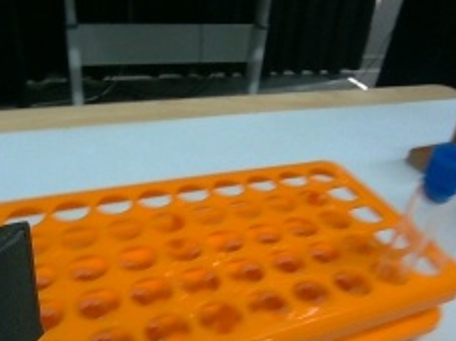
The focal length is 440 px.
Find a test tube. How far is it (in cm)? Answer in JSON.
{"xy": [452, 163], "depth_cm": 16.4}
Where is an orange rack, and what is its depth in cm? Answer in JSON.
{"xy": [215, 297], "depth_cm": 18.7}
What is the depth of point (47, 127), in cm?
44.7
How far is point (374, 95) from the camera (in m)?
0.62
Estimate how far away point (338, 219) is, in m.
0.25
